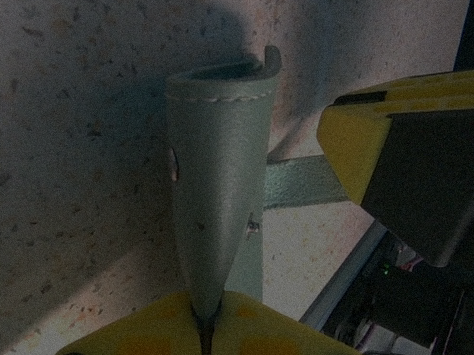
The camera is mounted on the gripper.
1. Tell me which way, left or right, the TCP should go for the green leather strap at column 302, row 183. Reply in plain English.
I'd say right.
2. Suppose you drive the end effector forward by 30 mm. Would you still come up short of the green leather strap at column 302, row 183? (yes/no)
yes
